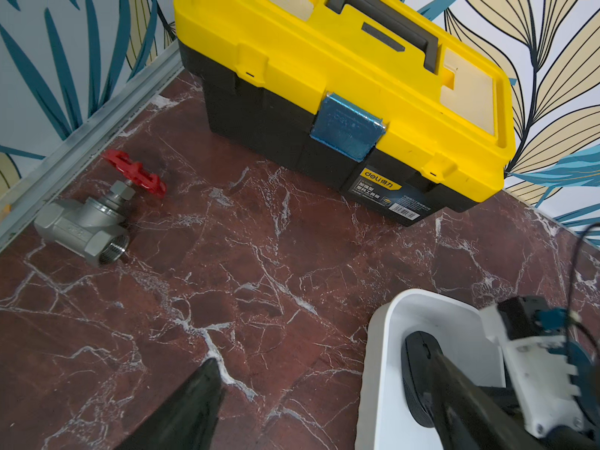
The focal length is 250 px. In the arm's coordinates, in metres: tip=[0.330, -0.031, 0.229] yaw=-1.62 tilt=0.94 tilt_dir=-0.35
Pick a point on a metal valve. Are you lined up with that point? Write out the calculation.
Metal valve: at (86, 226)
Going straight down, the gripper lands at: (253, 351)
Offset right in the picture ≈ -0.168 m
Offset up in the picture ≈ 0.103 m
Picture right, in the arm's axes = (cos(yaw), sin(yaw)) = (cos(-1.62), sin(-1.62)) = (-0.049, -0.999)
Picture up, in the arm's axes = (-sin(yaw), cos(yaw)) = (0.999, -0.049)
Move = offset right × picture right + offset up × picture up = -0.168 × (-0.049, -0.999) + 0.103 × (0.999, -0.049) = (0.111, 0.163) m
Target = tip + move = (0.330, -0.031) + (0.111, 0.163) = (0.441, 0.132) m
Length of the move = √(0.111² + 0.163²) = 0.197 m
Lined up (within 0.02 m)? 0.197 ≥ 0.02, so no
